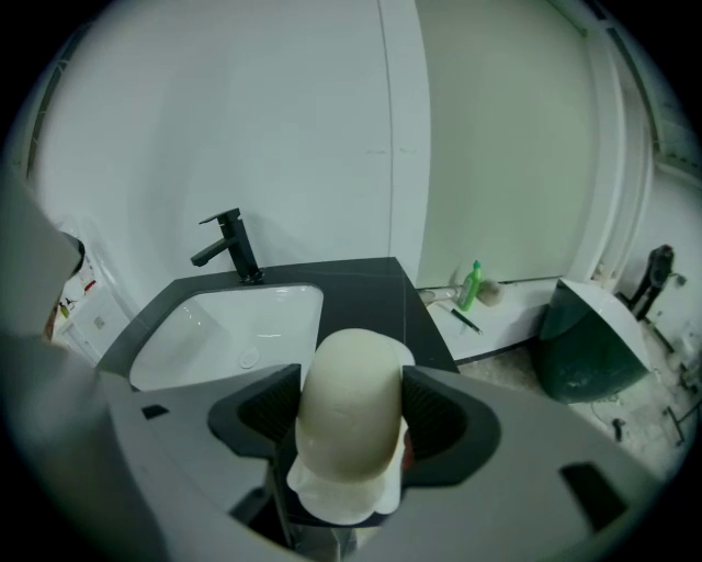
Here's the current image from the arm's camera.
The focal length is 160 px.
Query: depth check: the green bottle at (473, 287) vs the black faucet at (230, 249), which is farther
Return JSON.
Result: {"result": "green bottle"}
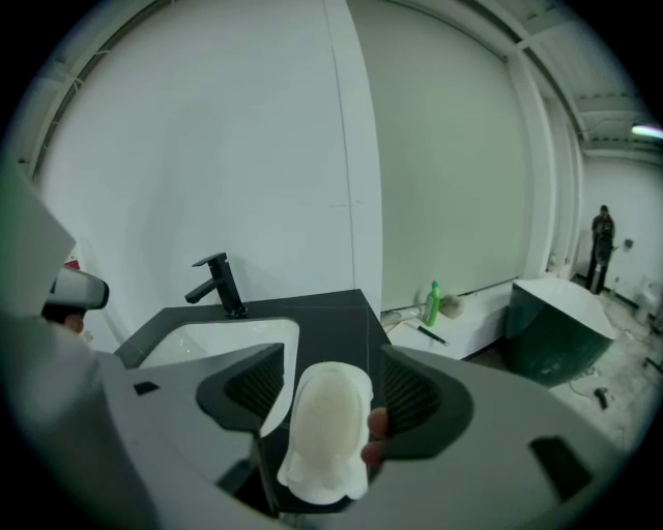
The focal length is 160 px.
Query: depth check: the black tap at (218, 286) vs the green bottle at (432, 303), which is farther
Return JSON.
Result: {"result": "green bottle"}
